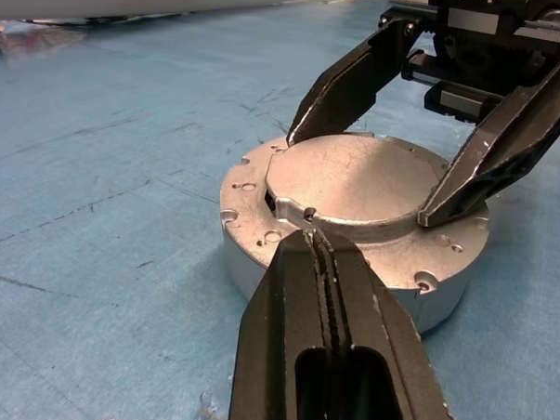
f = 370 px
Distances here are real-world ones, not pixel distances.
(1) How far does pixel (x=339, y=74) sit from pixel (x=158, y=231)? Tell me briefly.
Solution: The distance separating pixel (x=158, y=231) and pixel (x=339, y=74) is roughly 10.5 centimetres.
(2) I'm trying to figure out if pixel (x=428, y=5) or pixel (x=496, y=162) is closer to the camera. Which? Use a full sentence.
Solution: Comparing how far pixel (x=428, y=5) and pixel (x=496, y=162) are from the camera, the nearer is pixel (x=496, y=162).
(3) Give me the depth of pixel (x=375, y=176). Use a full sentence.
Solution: From where the picture was taken, pixel (x=375, y=176) is about 13.0 centimetres away.
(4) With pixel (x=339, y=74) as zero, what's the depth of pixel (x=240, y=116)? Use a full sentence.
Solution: Pixel (x=240, y=116) sits deeper in the scene than pixel (x=339, y=74), by 12.9 centimetres.
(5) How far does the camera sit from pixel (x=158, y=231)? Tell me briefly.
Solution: The z-distance from the camera to pixel (x=158, y=231) is 16.7 centimetres.
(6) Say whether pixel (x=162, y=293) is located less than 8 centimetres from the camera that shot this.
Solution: no
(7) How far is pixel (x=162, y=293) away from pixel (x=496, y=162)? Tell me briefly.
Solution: The distance separating pixel (x=162, y=293) and pixel (x=496, y=162) is roughly 12.3 centimetres.
